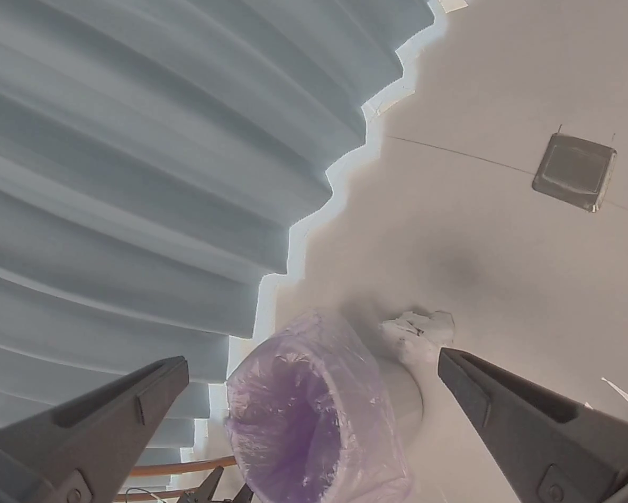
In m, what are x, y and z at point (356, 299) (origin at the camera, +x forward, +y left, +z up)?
(0.576, -0.089, -0.102)

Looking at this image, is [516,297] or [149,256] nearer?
[516,297]

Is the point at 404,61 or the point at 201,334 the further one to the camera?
the point at 201,334

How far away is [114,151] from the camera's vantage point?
1.472 feet

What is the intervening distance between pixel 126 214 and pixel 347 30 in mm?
600

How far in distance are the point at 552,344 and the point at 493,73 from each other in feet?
1.725

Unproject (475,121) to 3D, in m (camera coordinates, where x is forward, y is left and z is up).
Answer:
(0.459, -0.325, 0.254)

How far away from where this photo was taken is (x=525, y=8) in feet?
1.232

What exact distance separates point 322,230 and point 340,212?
6.8 centimetres

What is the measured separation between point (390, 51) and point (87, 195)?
0.733 metres

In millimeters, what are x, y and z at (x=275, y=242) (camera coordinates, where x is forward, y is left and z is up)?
(721, 102, 23)

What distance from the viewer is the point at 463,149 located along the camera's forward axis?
1.548 ft

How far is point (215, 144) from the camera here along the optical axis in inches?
19.36

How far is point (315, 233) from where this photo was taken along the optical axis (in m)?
0.724

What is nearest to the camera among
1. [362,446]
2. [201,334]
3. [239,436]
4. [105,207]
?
[362,446]

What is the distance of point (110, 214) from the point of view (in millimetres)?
450

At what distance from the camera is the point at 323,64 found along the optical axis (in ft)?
1.776

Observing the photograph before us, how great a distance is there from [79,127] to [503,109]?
81.7 cm

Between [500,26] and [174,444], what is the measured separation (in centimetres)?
155.6

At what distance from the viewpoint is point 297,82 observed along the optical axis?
491mm

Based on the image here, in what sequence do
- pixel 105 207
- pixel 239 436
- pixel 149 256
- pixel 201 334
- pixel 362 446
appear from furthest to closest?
pixel 201 334
pixel 149 256
pixel 105 207
pixel 239 436
pixel 362 446

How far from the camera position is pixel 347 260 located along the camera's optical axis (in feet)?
2.042

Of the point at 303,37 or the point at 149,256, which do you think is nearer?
the point at 303,37
